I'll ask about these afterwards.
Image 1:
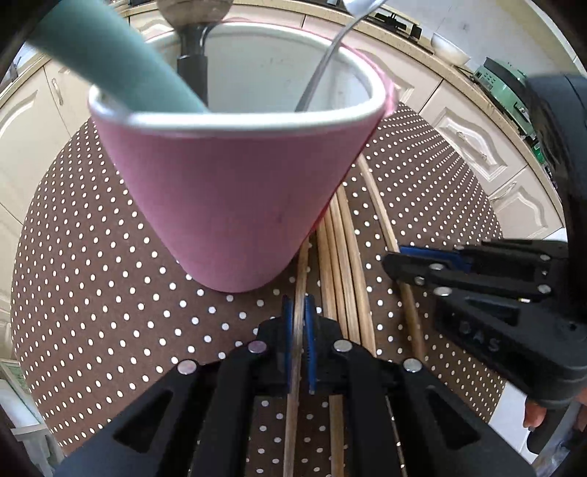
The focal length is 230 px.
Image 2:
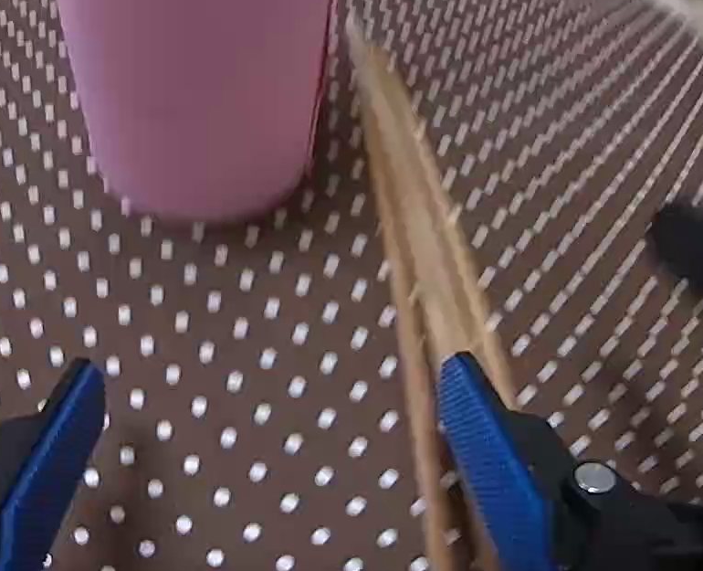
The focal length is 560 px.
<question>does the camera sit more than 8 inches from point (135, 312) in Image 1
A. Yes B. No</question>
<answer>B.</answer>
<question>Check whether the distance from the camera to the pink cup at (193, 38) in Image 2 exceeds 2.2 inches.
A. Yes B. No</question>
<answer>A.</answer>
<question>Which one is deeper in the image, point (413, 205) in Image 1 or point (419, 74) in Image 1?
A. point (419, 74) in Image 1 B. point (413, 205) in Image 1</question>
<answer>A.</answer>
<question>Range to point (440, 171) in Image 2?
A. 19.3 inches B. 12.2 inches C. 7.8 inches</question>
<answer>C.</answer>
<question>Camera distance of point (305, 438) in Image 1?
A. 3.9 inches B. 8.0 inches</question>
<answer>A.</answer>
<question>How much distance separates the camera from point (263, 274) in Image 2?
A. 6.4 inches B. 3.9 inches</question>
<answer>A.</answer>
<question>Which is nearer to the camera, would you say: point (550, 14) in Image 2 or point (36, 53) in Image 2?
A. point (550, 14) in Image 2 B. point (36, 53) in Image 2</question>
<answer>B.</answer>
